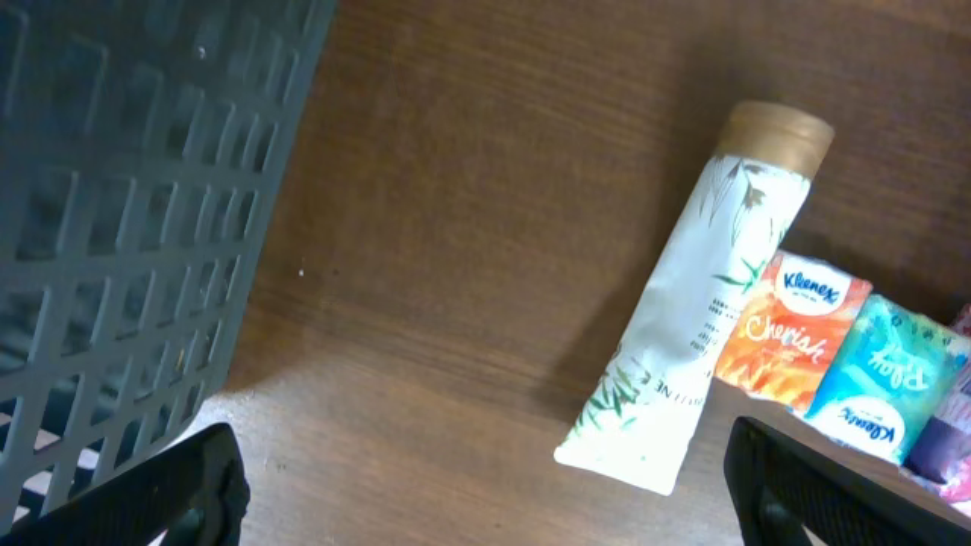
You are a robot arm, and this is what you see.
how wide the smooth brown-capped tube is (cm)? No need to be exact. approximately 3 cm
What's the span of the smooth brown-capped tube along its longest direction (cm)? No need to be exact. approximately 5 cm
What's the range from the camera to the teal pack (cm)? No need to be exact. approximately 24 cm
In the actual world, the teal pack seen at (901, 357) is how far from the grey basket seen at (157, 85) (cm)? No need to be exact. approximately 34 cm
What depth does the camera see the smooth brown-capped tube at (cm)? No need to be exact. approximately 23 cm
